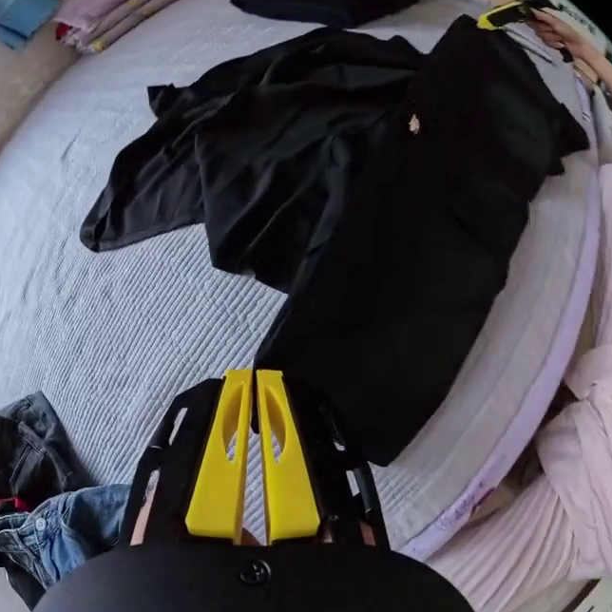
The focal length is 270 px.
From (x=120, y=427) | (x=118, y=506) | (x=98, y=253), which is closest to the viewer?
(x=118, y=506)

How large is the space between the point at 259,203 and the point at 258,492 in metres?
0.330

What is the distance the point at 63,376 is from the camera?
1.024ft

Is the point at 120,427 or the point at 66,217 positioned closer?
the point at 120,427

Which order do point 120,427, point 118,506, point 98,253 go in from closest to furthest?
point 118,506
point 120,427
point 98,253

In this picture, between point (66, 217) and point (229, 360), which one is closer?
point (229, 360)

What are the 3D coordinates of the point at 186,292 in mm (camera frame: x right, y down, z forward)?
(-144, -21, 308)

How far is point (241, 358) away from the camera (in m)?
0.275

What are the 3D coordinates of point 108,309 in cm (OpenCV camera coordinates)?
(-28.6, -0.8, 32.6)

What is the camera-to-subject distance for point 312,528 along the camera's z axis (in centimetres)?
5.1

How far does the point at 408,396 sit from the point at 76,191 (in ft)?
2.291

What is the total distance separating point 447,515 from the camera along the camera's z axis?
21.4cm

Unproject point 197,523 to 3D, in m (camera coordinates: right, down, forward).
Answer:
(-0.025, 0.052, 0.047)

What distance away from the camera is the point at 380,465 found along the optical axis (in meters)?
0.233

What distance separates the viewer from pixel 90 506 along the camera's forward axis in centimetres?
17.4

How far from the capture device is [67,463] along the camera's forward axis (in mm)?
262

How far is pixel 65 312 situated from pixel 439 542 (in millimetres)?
651

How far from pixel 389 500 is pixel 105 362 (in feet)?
1.345

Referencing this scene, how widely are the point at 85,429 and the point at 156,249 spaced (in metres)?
0.297

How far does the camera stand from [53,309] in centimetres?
35.3

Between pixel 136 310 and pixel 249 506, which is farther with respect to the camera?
pixel 136 310

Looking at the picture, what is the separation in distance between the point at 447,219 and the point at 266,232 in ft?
0.637

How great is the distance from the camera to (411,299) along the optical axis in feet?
0.827
